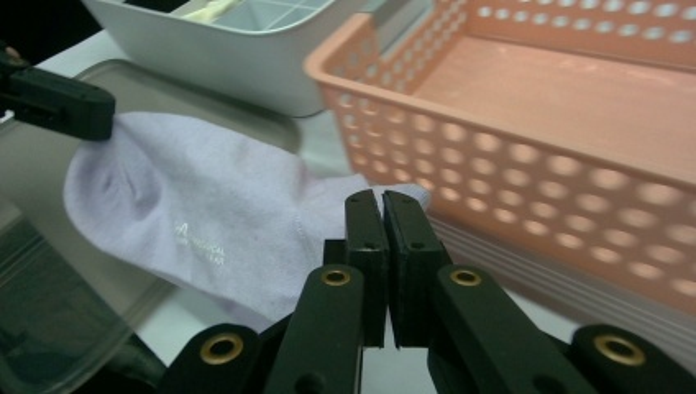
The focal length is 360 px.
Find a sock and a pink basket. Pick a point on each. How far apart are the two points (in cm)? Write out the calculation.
Sock: at (199, 243), depth ≈ 16.1 cm
Pink basket: at (575, 130), depth ≈ 23.4 cm
Difference in the image plane ≈ 22.8 cm
Depth difference = 23.4 − 16.1 = 7.3 cm
Distance = √(difference in the image plane² + depth difference²) = √(22.8² + 7.3²) = 23.9 cm
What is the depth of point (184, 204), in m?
0.166
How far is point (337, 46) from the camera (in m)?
0.194
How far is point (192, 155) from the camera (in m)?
0.162
